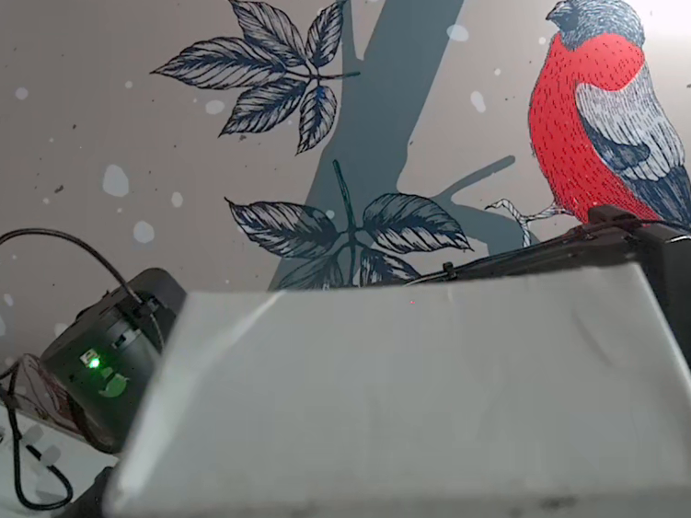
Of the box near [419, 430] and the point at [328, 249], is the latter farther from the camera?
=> yes
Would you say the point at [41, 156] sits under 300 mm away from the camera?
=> no
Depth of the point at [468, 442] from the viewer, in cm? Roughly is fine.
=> 8 cm
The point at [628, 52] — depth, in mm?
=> 670 mm
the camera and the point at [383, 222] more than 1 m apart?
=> no
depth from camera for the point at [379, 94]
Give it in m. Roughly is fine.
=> 0.69 m
